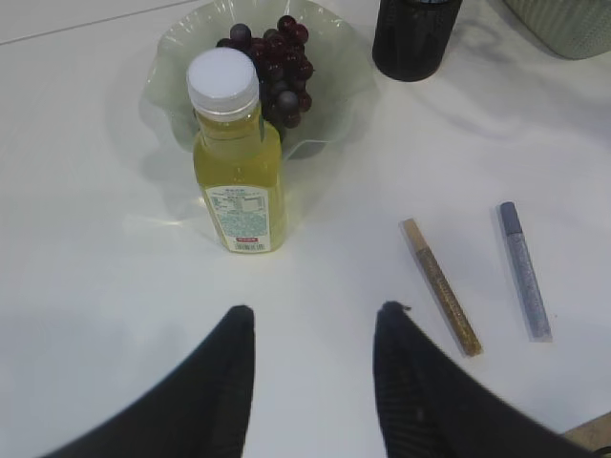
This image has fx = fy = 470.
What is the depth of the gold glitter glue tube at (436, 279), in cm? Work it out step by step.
Real span ≈ 13.1 cm
Opposite edges: (406, 220), (475, 354)
Span in pixels = √((475 - 406)² + (354 - 220)²) = 151 px
Depth = focal length · real span / span in pixels = 470 · 13.1 / 151 = 40.8 cm
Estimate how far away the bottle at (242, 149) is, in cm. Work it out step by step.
Real span ≈ 5.9 cm
Opposite edges: (194, 154), (279, 147)
Span in pixels = √((279 - 194)² + (154 - 147)²) = 85 px
Depth = focal length · real span / span in pixels = 470 · 5.9 / 85 = 32.6 cm
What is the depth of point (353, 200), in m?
0.459
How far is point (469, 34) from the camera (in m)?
0.562
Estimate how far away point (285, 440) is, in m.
0.365
